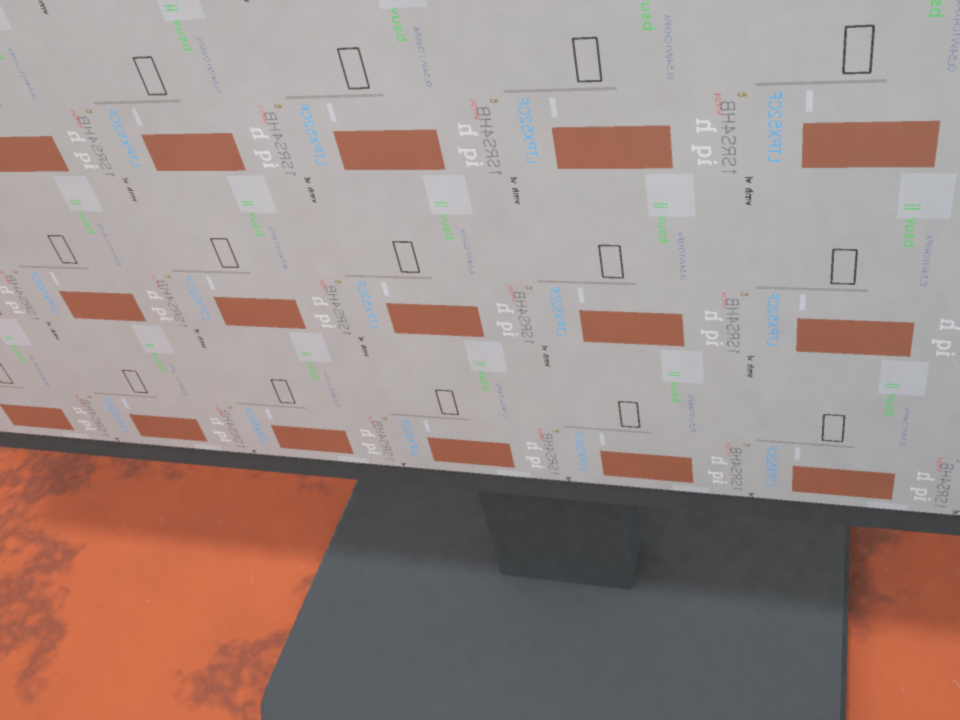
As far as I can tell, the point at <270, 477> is 0.523 meters from the camera.
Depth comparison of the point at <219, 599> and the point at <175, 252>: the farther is the point at <219, 599>.
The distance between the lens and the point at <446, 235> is 0.309 meters.
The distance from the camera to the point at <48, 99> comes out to 0.313 meters.
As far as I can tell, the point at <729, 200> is 0.276 meters from the camera.
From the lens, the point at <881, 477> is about 0.332 meters away.
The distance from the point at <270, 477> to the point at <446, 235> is 0.251 meters.
